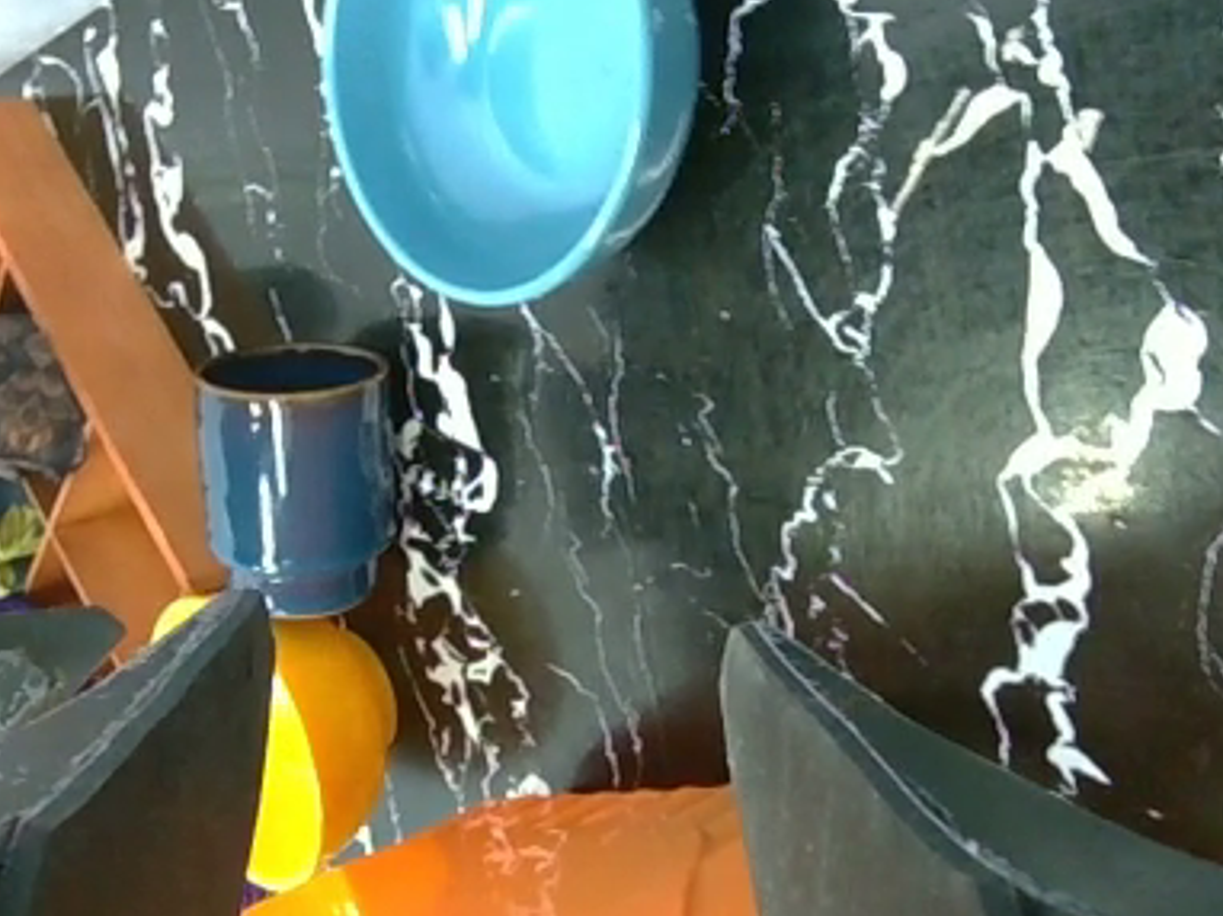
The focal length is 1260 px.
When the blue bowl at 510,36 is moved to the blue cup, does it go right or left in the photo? left
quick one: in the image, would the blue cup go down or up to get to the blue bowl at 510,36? up
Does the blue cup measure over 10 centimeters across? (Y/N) N
